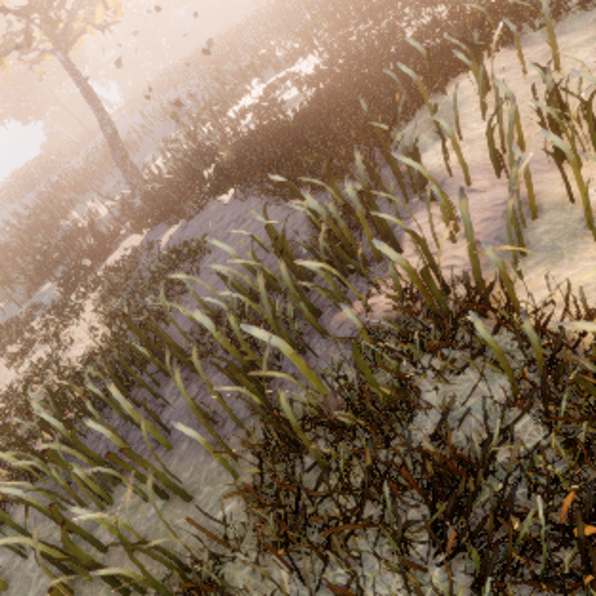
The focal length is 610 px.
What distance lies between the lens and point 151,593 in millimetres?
4965

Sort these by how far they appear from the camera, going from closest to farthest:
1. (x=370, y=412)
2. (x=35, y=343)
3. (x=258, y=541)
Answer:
1. (x=258, y=541)
2. (x=370, y=412)
3. (x=35, y=343)

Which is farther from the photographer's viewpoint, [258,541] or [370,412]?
[370,412]

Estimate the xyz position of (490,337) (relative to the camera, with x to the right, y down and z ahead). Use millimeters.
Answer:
(1295, 254, 4225)

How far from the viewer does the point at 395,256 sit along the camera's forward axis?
516 cm

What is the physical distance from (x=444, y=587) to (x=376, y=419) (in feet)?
4.02

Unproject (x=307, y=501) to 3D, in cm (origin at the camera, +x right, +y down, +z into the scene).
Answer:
(6, 147, 456)

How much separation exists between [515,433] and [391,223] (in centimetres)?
381

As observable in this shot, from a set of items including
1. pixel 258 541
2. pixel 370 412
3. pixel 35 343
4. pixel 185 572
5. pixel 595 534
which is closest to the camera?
pixel 595 534

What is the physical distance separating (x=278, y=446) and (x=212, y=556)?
94 cm

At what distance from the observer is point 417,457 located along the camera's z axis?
14.3ft

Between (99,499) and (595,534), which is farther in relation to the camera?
(99,499)

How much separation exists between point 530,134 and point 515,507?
5760 millimetres

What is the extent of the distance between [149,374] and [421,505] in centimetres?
511

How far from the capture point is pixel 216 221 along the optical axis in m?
13.5

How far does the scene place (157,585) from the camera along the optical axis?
176 inches

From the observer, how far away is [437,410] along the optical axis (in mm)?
4446

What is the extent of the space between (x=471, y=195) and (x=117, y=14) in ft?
68.7

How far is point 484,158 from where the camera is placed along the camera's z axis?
7962mm

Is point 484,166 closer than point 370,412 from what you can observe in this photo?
No

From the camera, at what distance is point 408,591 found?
11.0ft

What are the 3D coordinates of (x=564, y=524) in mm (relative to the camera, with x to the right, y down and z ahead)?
(1447, 1222, 3490)

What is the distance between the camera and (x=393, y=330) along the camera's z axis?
5641 millimetres
